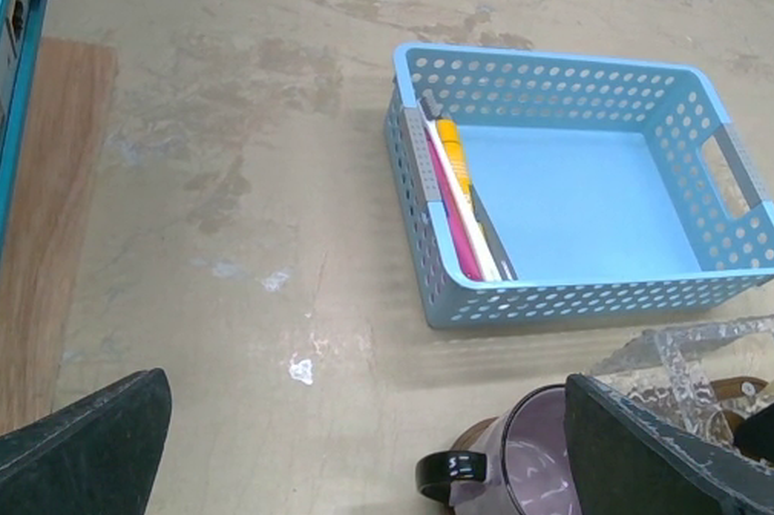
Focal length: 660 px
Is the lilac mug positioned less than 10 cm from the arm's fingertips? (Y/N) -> N.
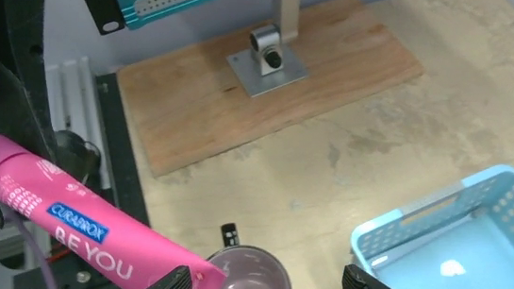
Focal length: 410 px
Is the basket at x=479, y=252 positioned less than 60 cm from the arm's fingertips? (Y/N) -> Y.
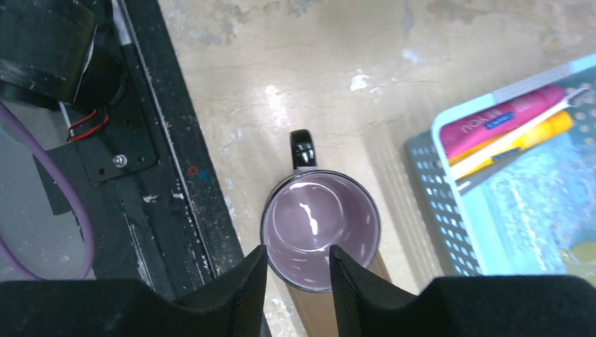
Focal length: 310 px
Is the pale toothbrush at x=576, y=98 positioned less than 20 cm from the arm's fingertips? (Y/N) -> N.
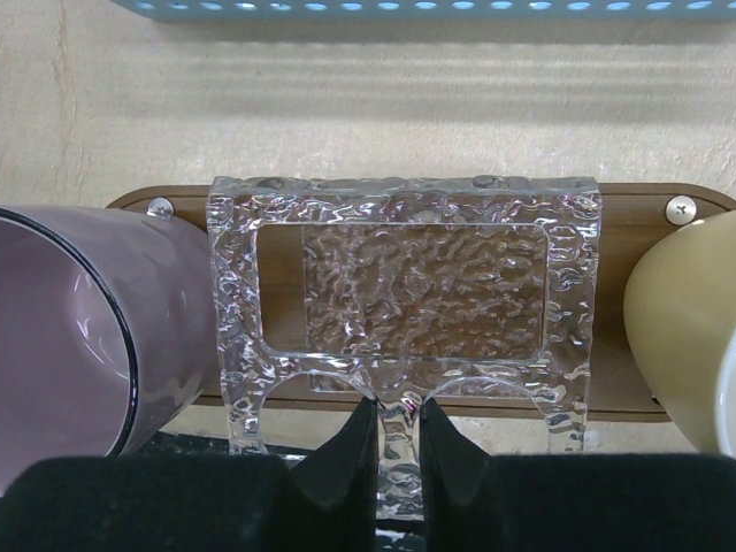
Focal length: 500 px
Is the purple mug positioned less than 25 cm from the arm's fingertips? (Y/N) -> Y.
